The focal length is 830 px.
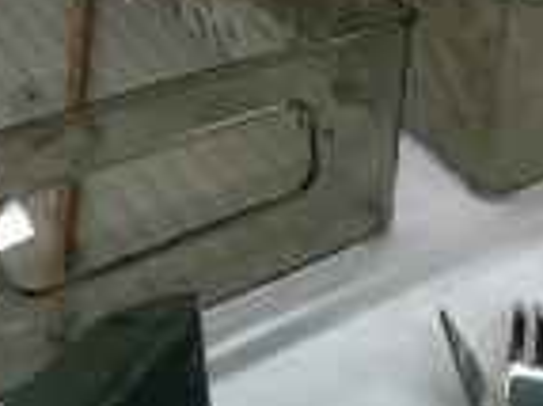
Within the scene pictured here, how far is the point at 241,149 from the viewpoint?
30.1 centimetres

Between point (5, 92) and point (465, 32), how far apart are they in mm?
173

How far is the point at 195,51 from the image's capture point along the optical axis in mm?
355

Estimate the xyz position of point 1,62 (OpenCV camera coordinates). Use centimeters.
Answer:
(-10.0, -5.3, 35.0)

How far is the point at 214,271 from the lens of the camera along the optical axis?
0.771 ft

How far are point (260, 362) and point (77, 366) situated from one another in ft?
0.500

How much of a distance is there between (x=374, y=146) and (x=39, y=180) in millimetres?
92

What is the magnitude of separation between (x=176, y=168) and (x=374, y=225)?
0.074 m

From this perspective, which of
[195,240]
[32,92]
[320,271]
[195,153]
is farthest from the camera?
[32,92]

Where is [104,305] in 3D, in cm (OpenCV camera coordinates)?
(-4.1, 2.7, 22.2)

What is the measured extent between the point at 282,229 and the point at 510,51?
86 mm

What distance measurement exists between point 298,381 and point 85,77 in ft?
0.545

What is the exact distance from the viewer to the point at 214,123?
0.208 meters

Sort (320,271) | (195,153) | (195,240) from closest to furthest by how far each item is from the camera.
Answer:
(195,240), (320,271), (195,153)

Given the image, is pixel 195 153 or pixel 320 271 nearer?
pixel 320 271

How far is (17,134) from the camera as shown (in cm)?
18.4

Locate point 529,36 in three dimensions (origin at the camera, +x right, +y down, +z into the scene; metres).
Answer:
(0.075, -0.049, 0.236)

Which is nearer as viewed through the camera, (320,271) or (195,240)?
(195,240)

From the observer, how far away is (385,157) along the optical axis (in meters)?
0.246

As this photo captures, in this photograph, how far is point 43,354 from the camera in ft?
0.723

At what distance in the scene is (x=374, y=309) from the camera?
0.245 metres

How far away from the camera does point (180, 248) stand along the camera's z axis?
0.732 ft
